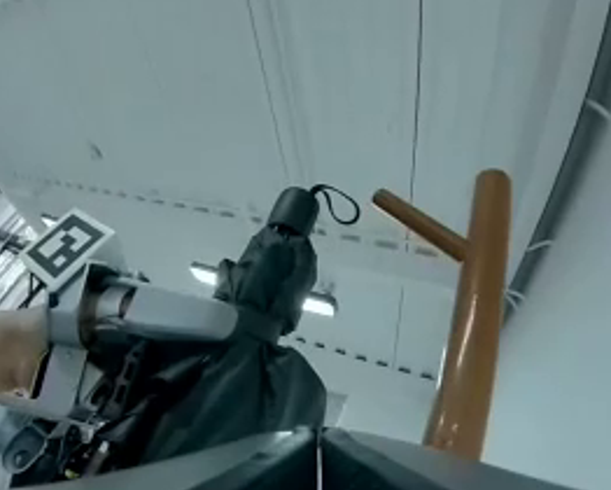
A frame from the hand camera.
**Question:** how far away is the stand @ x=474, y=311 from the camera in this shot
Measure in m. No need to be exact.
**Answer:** 0.2

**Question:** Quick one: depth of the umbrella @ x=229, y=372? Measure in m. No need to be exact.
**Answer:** 0.2

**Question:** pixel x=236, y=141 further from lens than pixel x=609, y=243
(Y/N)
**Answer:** Y.

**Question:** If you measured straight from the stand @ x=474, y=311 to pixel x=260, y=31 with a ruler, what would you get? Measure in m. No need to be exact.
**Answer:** 1.7

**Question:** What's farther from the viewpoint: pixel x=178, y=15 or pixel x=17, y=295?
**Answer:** pixel x=17, y=295

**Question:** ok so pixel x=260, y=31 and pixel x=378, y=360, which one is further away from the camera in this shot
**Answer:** pixel x=378, y=360

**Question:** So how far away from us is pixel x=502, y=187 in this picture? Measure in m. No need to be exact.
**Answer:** 0.3

